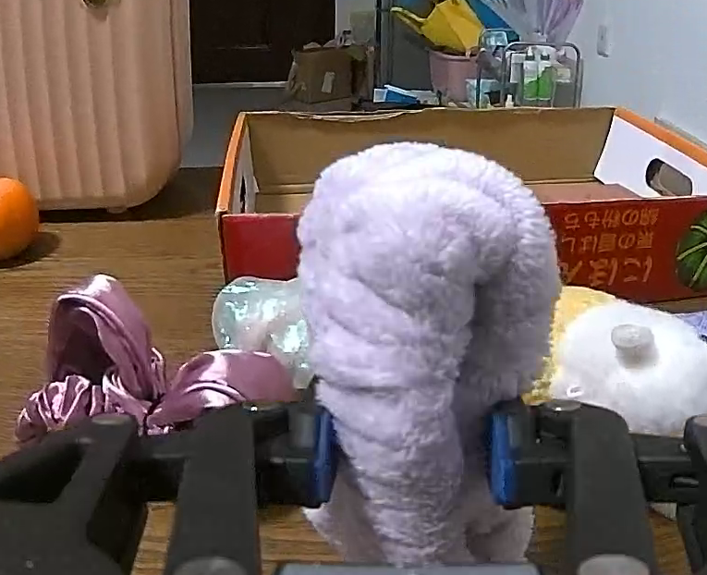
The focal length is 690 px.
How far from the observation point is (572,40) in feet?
6.539

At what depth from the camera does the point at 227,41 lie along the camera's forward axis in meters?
4.487

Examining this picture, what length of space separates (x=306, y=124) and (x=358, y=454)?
0.451 meters

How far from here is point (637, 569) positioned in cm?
6.2

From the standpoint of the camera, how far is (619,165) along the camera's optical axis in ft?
1.781

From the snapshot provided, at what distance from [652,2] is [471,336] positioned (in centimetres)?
164.1

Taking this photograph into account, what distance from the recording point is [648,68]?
1.502 meters

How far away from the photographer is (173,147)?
20.28 inches

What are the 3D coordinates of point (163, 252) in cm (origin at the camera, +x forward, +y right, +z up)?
(46.1, -13.0, 2.2)

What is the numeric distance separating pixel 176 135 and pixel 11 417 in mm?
286

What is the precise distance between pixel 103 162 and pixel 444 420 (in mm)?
440

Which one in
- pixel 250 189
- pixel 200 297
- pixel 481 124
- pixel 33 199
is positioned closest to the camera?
pixel 200 297

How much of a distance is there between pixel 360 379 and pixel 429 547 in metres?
0.040

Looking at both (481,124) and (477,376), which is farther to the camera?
(481,124)

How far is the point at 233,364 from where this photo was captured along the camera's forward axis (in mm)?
255

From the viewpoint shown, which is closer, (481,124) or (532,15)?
(481,124)

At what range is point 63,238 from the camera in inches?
19.03

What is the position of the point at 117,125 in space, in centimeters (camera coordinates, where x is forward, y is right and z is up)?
(47.3, -17.3, 11.3)

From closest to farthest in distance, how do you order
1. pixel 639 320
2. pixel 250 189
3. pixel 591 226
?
pixel 639 320 < pixel 591 226 < pixel 250 189

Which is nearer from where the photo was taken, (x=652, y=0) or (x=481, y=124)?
(x=481, y=124)

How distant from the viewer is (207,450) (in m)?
0.092

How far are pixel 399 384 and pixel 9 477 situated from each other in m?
0.059

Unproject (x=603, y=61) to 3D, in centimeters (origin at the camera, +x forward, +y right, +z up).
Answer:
(177.3, 69.6, 62.5)
